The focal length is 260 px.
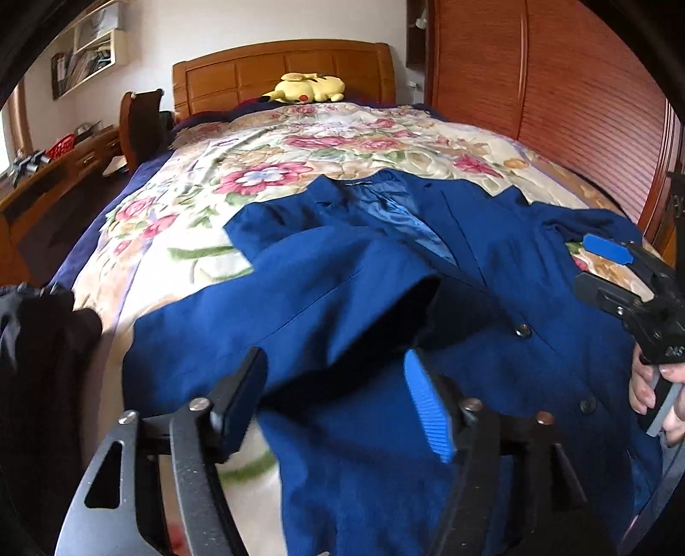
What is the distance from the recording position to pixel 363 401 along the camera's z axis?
16.5 centimetres

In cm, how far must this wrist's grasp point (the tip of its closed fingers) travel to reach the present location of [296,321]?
3.7

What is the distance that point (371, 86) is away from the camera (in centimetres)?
133.4

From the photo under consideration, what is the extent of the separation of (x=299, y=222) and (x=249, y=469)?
0.269 m

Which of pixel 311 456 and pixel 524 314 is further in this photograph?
pixel 524 314

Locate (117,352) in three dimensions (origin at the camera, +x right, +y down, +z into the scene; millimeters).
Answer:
(-224, 66, 197)

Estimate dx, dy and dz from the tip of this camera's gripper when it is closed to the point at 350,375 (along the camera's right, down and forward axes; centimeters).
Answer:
(1.1, 2.7, 4.8)

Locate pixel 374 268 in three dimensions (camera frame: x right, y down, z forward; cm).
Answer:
(2.2, -1.1, 14.8)

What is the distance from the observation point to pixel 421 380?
8.9cm

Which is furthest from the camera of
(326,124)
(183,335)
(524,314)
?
(326,124)

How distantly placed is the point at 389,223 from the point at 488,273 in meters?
0.143

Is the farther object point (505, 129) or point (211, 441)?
point (505, 129)

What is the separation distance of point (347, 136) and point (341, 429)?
874 mm

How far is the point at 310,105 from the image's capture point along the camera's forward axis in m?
1.141

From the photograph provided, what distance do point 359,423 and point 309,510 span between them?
6.6cm

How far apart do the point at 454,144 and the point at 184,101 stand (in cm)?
147.7

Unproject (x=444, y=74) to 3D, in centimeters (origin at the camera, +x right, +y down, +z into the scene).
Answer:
(60.7, -119.7, 102.7)

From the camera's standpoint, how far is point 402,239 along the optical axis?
0.308 meters

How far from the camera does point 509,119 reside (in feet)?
2.557

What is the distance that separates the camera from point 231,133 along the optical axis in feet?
2.992

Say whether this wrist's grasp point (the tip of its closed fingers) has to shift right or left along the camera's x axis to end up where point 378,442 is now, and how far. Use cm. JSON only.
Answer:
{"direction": "right", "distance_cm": 2.7}

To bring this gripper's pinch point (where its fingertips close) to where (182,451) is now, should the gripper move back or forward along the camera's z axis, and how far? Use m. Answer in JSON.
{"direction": "back", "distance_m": 0.076}

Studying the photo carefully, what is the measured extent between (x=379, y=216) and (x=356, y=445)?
288mm

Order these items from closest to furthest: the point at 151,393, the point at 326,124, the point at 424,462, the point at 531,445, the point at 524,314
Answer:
the point at 531,445
the point at 424,462
the point at 151,393
the point at 524,314
the point at 326,124

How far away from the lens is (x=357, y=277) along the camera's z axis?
152 millimetres

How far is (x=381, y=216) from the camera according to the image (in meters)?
0.348
